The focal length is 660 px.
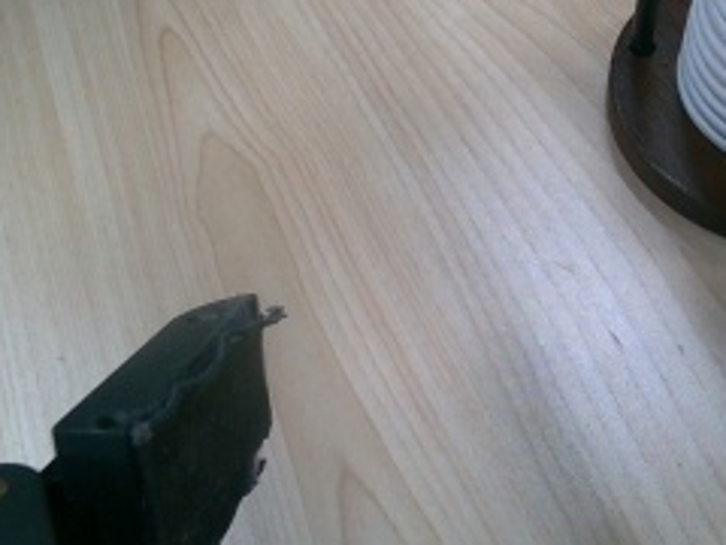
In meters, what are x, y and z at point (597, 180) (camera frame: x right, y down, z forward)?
(0.072, -0.029, 0.195)

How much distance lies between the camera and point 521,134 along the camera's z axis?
210 millimetres

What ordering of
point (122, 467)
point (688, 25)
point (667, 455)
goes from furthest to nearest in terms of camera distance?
point (688, 25), point (667, 455), point (122, 467)

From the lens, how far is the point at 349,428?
0.177 m

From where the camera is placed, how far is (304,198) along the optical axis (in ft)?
0.709

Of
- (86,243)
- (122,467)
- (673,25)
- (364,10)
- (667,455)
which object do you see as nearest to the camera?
(122,467)

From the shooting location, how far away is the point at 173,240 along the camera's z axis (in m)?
0.219

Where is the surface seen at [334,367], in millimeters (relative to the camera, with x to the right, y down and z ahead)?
(-7, 27, 186)

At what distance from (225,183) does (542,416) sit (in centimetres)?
12.8

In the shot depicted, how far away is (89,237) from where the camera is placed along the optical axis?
227 mm

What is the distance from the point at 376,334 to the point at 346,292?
0.055 feet

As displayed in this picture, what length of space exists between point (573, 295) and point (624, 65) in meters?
0.079

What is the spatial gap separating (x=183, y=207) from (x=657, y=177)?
0.490ft

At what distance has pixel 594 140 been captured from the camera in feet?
0.664

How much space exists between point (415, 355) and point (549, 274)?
45mm

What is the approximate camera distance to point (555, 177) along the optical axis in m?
0.199

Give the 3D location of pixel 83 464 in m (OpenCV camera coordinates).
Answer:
(-0.026, 0.019, 0.067)

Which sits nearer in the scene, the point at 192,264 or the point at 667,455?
the point at 667,455

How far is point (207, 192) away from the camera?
0.226m

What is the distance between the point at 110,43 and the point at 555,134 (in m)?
0.174

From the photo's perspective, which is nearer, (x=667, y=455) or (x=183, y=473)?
(x=183, y=473)

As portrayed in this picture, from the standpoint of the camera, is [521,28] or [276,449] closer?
[276,449]

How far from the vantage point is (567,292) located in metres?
0.181
